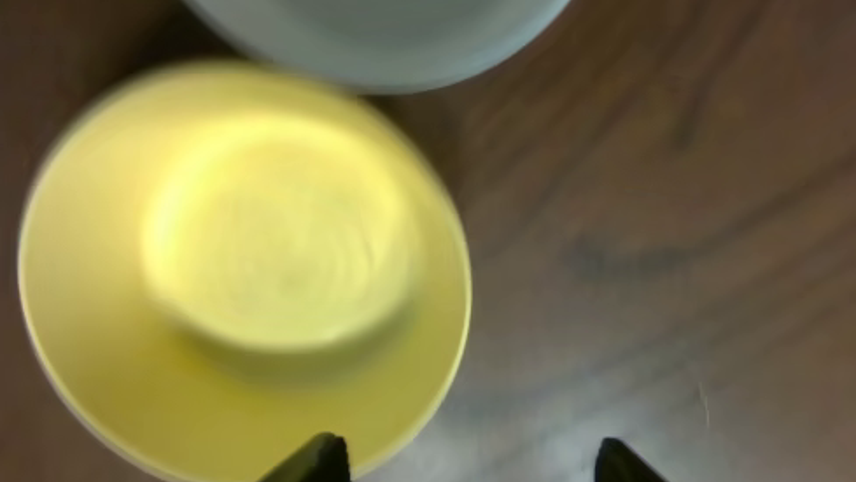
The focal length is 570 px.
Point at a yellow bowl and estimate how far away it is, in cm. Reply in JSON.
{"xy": [245, 258], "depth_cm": 19.3}
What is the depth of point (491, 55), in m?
0.147
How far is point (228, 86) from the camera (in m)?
0.148
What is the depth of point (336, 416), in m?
0.185
